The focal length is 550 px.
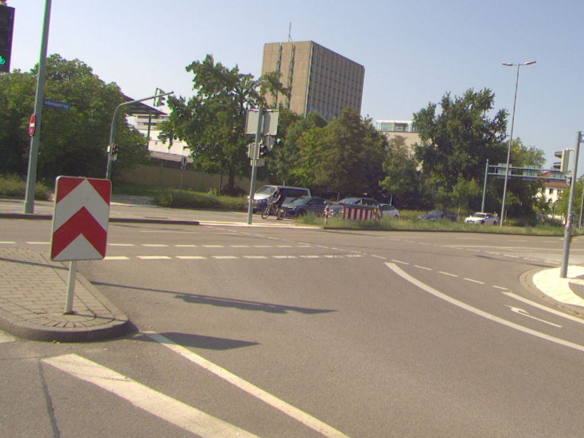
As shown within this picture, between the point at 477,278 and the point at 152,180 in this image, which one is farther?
the point at 152,180

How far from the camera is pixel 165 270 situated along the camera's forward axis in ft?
30.8

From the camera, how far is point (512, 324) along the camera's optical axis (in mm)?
7828

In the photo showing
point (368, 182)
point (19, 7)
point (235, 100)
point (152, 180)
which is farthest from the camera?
point (368, 182)

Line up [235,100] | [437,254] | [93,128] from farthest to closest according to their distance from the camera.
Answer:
[235,100] > [93,128] > [437,254]

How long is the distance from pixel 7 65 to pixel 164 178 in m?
50.5

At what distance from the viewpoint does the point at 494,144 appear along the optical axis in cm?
7525

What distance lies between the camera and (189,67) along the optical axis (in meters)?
48.3

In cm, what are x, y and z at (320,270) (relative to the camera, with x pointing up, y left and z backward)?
(-97, -59, -1092)

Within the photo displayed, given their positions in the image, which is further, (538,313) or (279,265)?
(279,265)

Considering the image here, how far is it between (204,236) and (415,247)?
6.61 metres

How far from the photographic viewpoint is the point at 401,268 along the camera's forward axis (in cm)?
1218

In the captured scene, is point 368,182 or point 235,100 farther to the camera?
point 368,182

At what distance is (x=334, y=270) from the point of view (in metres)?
11.1

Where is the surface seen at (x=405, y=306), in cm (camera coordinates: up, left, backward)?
(-129, -173, -834)

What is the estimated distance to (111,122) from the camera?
3578 cm

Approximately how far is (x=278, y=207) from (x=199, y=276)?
21.7 metres

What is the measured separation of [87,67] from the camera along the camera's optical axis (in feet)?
134

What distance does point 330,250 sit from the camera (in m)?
14.5

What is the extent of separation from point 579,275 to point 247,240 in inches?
347

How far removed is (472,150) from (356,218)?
5427 cm

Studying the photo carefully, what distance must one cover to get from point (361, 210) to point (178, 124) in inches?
1033

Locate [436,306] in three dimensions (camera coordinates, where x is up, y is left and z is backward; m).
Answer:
(-1.33, -2.27, -8.50)
